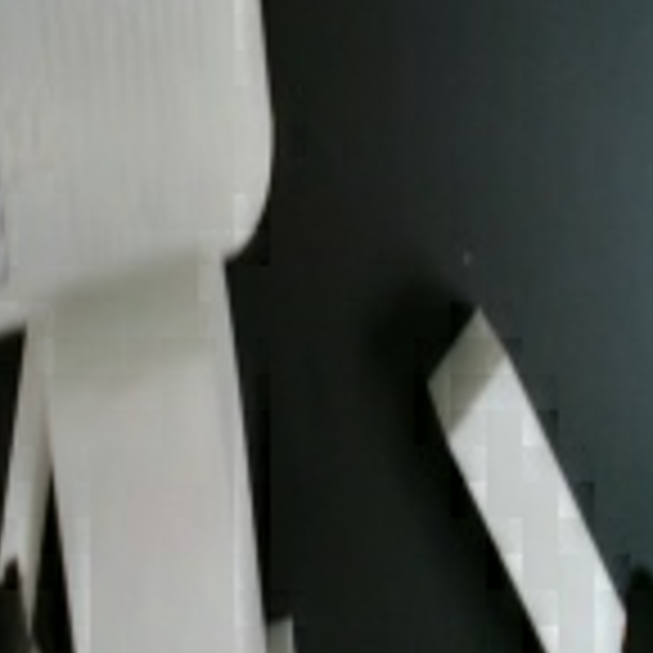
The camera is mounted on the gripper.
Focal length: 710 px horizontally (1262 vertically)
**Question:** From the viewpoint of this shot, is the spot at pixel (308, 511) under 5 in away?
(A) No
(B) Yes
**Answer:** A

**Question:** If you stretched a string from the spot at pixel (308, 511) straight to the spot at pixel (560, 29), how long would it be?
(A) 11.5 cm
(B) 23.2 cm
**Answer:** A

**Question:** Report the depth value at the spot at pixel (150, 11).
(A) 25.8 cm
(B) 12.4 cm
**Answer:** B

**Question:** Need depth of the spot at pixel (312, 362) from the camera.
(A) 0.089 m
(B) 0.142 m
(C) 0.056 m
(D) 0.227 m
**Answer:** D

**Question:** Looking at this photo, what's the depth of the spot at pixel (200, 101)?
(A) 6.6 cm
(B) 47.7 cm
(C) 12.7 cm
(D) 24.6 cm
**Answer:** C

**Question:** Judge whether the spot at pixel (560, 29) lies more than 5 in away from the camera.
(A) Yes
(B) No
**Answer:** A

